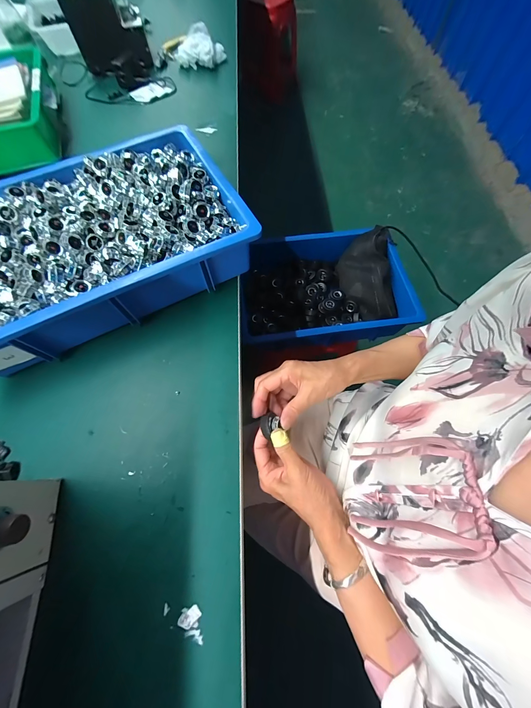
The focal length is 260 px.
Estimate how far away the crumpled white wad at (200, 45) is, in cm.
71.9
